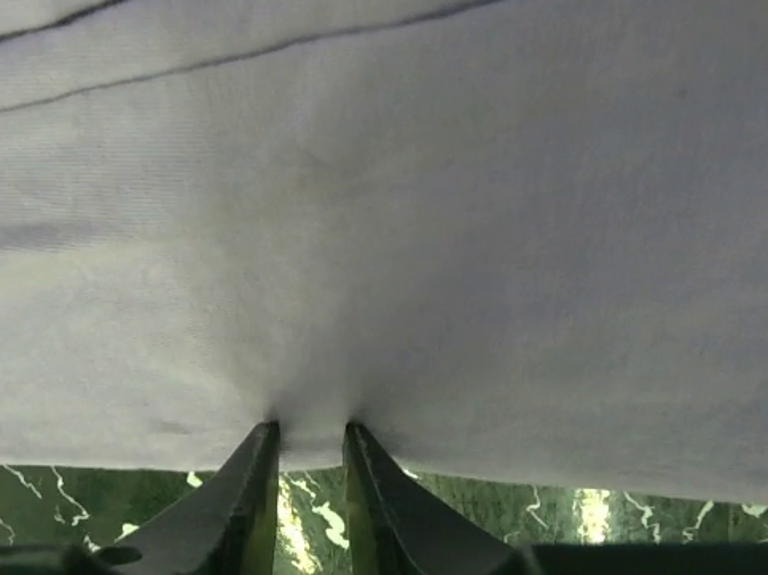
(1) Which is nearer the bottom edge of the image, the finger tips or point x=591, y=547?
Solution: point x=591, y=547
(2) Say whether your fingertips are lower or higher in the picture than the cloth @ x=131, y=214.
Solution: lower
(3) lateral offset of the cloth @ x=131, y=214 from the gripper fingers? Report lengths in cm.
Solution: left 3.3 cm
